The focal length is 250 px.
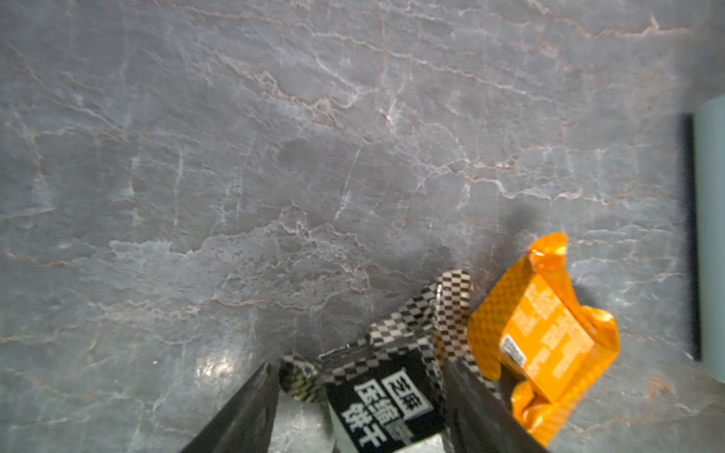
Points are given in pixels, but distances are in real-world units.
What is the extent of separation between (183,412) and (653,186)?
0.239 meters

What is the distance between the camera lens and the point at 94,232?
0.090 metres

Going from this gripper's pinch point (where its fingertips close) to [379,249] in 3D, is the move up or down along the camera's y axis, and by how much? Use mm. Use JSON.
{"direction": "up", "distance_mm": 42}

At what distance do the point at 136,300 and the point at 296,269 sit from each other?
0.190 ft

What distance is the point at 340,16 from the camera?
0.339 ft

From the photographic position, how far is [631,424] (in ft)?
0.435

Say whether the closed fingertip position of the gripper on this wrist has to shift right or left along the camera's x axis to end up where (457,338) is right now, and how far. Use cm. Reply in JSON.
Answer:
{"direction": "right", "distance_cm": 3.9}

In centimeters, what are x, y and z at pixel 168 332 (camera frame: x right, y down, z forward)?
(-7.2, 3.6, 9.5)

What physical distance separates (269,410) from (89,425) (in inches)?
2.62

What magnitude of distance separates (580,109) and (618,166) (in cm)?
3.4

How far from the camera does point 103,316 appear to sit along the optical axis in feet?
0.300

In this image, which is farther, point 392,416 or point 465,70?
point 465,70

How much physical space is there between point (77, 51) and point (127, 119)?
2.6 cm

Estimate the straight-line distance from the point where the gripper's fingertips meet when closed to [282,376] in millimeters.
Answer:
31

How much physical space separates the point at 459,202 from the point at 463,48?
0.210ft

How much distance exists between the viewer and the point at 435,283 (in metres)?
0.111

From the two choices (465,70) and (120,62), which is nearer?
(120,62)

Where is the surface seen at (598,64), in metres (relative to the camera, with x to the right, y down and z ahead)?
(0.117, -0.076, 0.124)

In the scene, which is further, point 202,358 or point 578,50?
point 578,50

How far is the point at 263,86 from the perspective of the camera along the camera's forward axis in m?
0.099

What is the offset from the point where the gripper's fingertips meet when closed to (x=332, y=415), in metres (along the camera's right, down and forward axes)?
(-0.009, 0.008, -0.010)

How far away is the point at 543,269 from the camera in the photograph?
0.104m

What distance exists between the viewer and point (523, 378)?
0.106 m

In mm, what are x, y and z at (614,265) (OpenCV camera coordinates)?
(129, 18, 129)

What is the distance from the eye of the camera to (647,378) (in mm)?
133
